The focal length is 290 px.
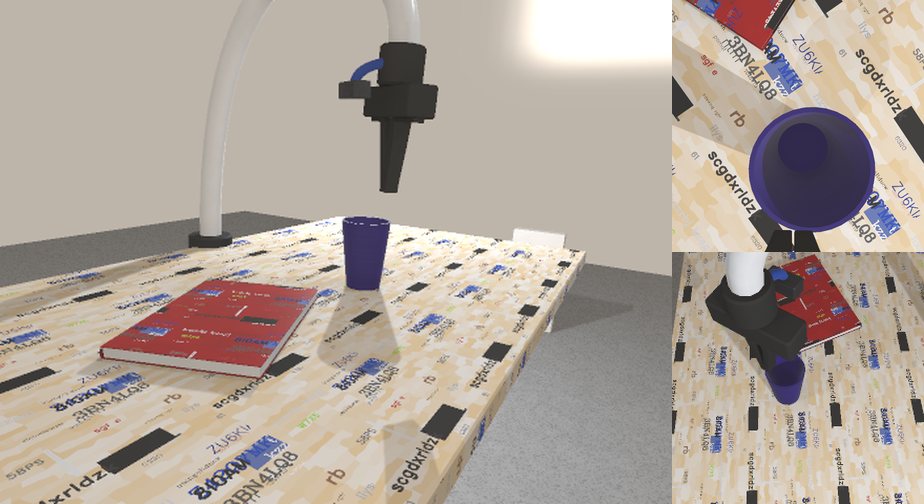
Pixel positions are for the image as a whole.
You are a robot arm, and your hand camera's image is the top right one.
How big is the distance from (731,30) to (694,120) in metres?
0.090

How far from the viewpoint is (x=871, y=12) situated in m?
0.277

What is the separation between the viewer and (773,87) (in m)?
0.277

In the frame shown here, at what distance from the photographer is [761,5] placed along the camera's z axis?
0.259 m

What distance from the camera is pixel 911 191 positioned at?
288 millimetres

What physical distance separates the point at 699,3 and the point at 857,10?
0.469 ft

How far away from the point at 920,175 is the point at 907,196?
2.4cm

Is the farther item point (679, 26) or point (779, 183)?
point (679, 26)

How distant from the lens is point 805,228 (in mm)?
178

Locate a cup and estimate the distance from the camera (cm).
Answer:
[811,169], 27.9 cm

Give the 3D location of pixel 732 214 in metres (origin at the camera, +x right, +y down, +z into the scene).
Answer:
(-0.063, 0.086, 0.283)

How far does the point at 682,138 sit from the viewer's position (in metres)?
0.277

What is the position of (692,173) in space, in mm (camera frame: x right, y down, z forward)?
(-101, 46, 279)

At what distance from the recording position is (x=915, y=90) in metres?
0.282

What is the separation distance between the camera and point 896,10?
0.910 feet

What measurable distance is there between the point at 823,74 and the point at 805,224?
0.148 meters
